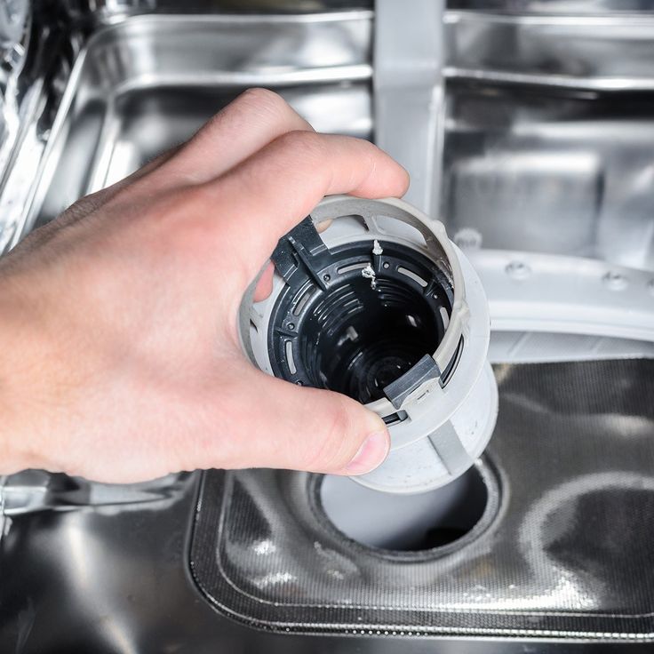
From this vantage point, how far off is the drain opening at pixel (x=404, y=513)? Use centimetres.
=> ~58.0 cm
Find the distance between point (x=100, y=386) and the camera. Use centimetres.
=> ~38.4 cm
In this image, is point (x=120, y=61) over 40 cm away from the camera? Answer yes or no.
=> yes
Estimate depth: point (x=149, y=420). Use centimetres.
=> ~38.7 cm
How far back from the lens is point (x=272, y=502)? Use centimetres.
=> ~52.7 cm
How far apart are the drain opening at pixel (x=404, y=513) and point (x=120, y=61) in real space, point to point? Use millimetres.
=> ~282 mm
